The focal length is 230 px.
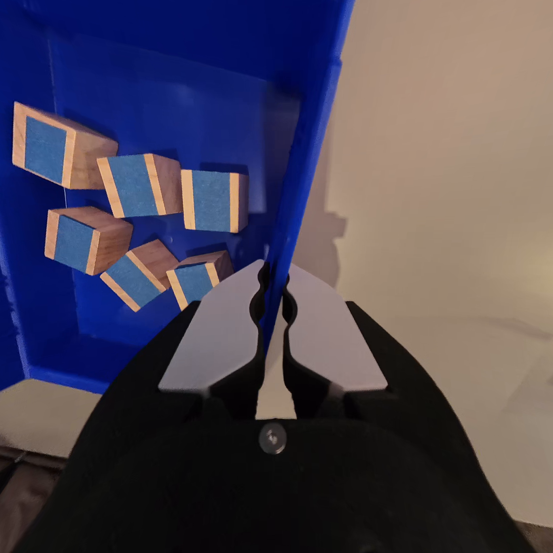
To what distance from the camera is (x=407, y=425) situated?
5.6 centimetres

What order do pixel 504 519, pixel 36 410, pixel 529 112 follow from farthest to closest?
pixel 36 410 → pixel 529 112 → pixel 504 519

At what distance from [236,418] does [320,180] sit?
243 millimetres

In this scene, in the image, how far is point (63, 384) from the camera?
0.210 m

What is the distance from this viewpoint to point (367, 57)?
0.513 feet

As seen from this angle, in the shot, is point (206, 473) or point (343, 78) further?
point (343, 78)

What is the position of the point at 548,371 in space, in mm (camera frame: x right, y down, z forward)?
(271, 94, 231)

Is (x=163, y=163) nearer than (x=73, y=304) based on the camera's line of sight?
Yes

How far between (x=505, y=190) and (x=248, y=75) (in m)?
0.207

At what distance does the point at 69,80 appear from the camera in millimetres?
165

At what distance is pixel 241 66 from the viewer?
15.0cm

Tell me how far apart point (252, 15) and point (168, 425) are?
0.569 ft

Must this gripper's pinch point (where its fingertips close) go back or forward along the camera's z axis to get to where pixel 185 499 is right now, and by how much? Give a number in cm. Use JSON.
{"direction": "back", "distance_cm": 10.4}

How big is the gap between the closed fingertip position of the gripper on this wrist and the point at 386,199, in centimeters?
11.3

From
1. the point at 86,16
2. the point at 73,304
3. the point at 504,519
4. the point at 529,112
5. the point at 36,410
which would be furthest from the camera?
the point at 36,410

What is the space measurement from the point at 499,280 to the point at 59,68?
14.96 inches

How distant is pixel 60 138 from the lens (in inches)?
5.67

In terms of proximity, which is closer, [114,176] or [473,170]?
[114,176]

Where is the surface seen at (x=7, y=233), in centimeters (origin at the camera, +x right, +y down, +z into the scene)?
(-19.2, -3.1, 16.6)

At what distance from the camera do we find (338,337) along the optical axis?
8.0 centimetres

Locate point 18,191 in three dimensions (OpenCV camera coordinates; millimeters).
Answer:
(-184, -60, 165)

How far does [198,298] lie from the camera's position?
0.590 ft

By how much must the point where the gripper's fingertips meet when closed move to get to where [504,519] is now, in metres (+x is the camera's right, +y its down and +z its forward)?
(0.043, 0.051, -0.103)

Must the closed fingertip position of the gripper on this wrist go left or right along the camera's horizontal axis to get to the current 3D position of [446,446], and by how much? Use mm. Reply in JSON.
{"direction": "right", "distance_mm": 39}

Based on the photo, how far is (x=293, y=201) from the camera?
0.107 metres

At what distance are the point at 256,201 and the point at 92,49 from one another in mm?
146

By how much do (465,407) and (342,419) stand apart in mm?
299
